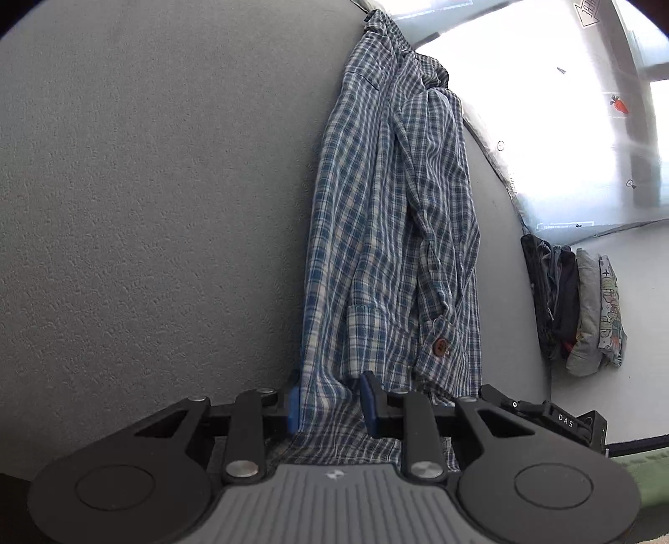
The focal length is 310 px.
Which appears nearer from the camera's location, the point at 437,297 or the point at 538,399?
the point at 437,297

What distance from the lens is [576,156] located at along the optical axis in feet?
1.940

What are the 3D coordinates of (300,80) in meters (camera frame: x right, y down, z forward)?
(-0.029, -0.191, 0.215)

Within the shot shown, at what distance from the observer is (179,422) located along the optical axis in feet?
0.277

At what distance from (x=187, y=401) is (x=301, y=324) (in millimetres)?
89

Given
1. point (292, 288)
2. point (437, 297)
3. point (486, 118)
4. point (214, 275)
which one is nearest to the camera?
point (214, 275)

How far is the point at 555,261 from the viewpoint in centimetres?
70.8

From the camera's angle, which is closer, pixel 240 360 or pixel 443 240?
pixel 240 360

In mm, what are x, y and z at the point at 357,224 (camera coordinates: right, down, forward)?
(15, -52, 198)

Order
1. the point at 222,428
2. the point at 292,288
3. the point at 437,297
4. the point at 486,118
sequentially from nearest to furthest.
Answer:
the point at 222,428 < the point at 292,288 < the point at 437,297 < the point at 486,118

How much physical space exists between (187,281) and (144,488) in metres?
0.099

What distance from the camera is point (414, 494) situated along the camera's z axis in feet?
0.172

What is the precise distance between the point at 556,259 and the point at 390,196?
2.461 feet

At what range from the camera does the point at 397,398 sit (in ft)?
0.348

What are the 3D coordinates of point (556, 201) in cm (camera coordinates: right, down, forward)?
(70.1, -32.5, 76.0)

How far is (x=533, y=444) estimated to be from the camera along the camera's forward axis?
6.1cm

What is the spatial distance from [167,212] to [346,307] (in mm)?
110

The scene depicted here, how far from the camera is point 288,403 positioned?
100 mm

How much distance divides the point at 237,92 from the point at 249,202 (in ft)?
0.289

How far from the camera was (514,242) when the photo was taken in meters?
0.679

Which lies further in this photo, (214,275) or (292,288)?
(292,288)

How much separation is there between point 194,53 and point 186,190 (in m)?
0.116

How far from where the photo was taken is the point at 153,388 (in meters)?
0.110
